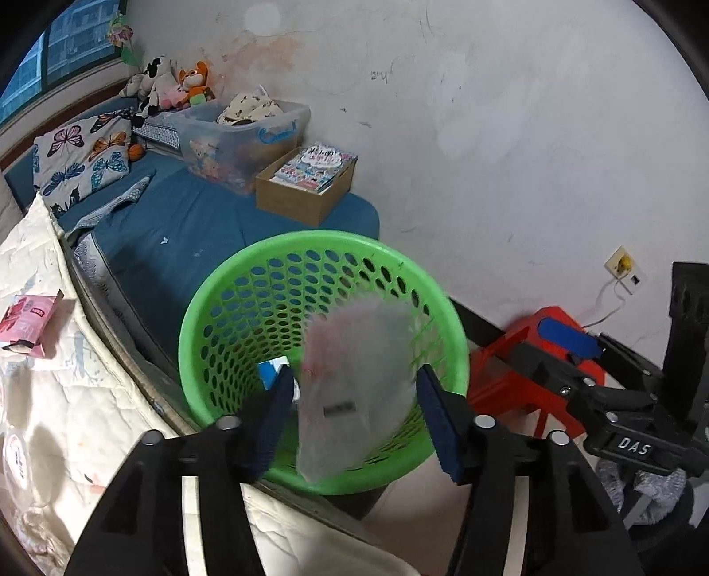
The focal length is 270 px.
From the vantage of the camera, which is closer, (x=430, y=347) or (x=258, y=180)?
(x=430, y=347)

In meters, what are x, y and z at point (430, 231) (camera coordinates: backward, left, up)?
(-0.835, -0.248, 0.228)

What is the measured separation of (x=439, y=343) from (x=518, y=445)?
215mm

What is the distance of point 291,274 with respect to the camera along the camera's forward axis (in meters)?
0.331

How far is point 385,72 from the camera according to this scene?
547mm

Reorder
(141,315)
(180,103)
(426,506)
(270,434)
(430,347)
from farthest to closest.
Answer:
(180,103) → (426,506) → (141,315) → (430,347) → (270,434)

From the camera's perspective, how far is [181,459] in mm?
60

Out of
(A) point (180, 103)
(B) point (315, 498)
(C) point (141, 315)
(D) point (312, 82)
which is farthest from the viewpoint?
(A) point (180, 103)

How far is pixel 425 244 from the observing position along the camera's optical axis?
0.881 m

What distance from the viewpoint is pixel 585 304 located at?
2.183ft

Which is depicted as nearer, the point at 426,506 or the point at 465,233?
the point at 426,506

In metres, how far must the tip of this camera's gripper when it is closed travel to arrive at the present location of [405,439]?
0.135

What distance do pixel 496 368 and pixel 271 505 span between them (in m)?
0.982

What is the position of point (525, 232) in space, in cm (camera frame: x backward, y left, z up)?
(-66.2, -49.9, 20.0)

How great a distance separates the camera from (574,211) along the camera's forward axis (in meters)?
0.532

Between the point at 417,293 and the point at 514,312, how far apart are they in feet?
2.434

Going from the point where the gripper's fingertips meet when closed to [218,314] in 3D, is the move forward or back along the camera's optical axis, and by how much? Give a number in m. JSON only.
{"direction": "forward", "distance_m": 0.131}

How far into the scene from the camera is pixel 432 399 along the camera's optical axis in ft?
0.317

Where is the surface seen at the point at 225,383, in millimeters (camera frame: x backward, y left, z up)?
(-265, 138, -88)

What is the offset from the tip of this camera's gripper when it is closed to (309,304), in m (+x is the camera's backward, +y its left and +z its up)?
(-0.255, 0.062, 0.031)

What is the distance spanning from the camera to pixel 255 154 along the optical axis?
2.202 ft

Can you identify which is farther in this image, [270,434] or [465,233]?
[465,233]

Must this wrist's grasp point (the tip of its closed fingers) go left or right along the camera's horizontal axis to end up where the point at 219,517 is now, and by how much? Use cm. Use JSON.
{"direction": "left", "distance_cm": 2.9}

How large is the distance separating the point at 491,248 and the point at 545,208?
0.722 ft

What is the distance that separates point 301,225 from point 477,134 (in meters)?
0.540

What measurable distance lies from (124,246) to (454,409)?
866 millimetres

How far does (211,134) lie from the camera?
0.612 metres
